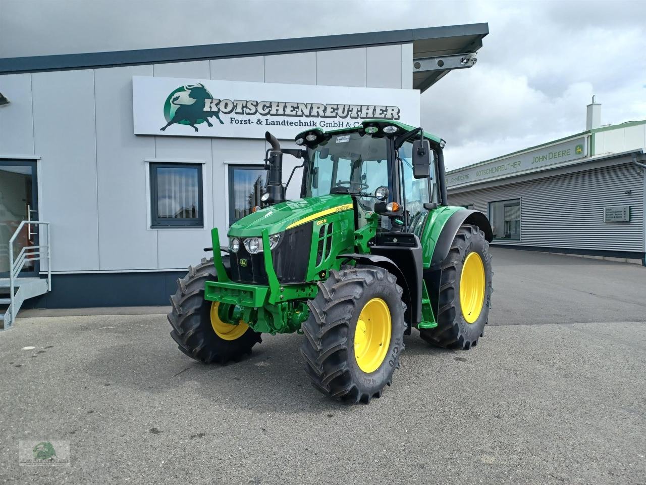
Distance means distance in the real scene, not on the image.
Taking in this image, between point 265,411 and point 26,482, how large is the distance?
1627 millimetres

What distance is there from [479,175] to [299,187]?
18.7 m

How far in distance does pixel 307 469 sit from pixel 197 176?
6.74 metres

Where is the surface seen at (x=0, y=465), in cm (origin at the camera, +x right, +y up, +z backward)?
(-208, -143, -276)

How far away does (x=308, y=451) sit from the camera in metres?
2.92

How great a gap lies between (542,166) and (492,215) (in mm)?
4263

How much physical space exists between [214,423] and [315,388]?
942 mm

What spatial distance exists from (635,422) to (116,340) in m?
5.84

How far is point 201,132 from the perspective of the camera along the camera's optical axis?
26.9 ft

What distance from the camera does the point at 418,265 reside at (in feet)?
14.3

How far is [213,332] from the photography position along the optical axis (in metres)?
4.45

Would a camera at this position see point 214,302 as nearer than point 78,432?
No

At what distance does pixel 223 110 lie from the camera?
8.24 meters

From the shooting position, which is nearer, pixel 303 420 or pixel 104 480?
pixel 104 480

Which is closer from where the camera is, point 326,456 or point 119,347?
point 326,456

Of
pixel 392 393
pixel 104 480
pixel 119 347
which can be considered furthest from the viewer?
pixel 119 347

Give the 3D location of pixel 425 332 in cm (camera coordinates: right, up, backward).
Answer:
(125, -109, -519)

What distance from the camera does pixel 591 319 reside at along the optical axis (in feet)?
23.0

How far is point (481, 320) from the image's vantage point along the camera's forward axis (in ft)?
18.3

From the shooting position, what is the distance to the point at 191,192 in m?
8.41

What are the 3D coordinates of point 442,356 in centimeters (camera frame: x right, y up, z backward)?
(141, -134, -504)

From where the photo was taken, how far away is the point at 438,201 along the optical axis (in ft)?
19.0

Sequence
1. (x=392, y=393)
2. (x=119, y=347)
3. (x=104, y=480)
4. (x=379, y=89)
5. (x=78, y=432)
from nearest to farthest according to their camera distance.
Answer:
(x=104, y=480), (x=78, y=432), (x=392, y=393), (x=119, y=347), (x=379, y=89)
